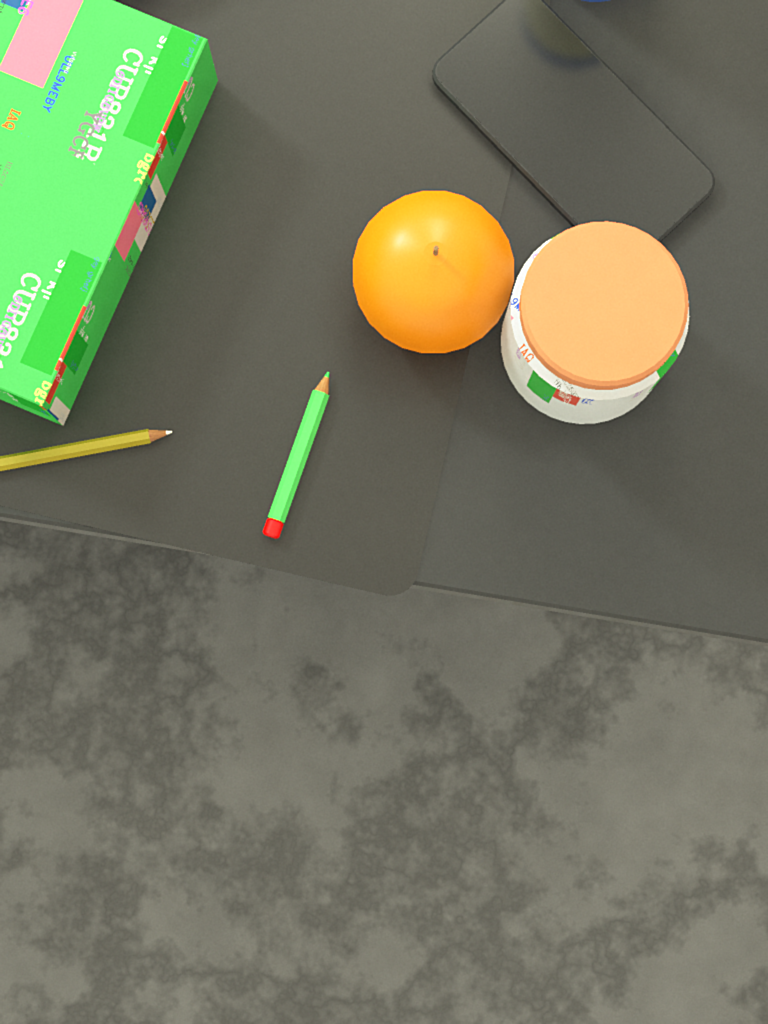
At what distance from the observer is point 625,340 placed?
846mm

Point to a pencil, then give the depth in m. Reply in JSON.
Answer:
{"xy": [297, 459], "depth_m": 0.928}

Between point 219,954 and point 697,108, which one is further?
point 219,954

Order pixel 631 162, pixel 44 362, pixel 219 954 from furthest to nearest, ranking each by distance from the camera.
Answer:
pixel 219 954
pixel 631 162
pixel 44 362

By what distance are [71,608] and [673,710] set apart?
53.4 cm

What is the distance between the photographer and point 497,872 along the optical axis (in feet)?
5.104

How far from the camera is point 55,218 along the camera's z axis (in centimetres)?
88.9

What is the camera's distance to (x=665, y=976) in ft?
5.073

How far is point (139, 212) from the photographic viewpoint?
910 mm

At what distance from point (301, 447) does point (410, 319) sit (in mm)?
95

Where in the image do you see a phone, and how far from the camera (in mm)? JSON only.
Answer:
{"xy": [570, 122], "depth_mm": 949}

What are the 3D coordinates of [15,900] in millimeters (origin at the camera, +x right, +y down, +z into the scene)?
(-318, 335, 1552)

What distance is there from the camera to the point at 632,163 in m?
0.947

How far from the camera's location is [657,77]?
96.1 cm

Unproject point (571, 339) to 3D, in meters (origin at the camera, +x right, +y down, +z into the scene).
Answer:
(0.088, -0.081, 0.846)

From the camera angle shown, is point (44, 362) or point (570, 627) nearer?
point (44, 362)

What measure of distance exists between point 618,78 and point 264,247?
20.7 centimetres

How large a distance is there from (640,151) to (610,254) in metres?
0.121

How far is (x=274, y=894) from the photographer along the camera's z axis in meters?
1.553
